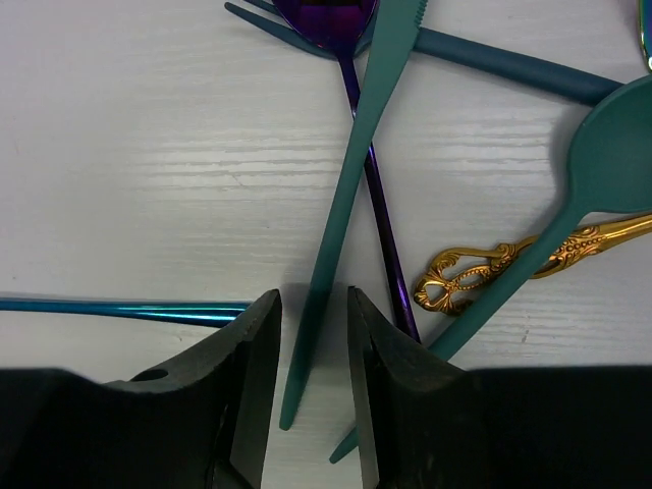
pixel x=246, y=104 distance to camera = 14.8cm
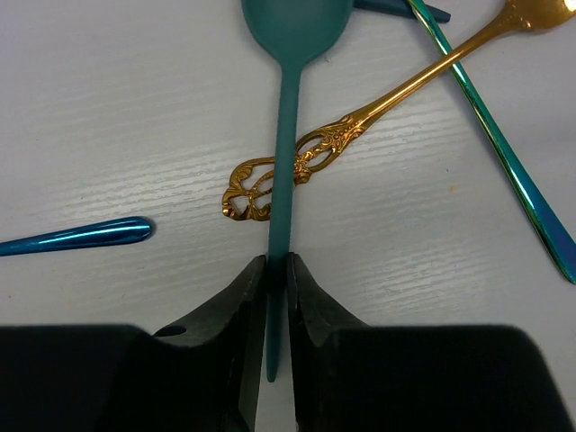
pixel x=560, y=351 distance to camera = 15.5cm
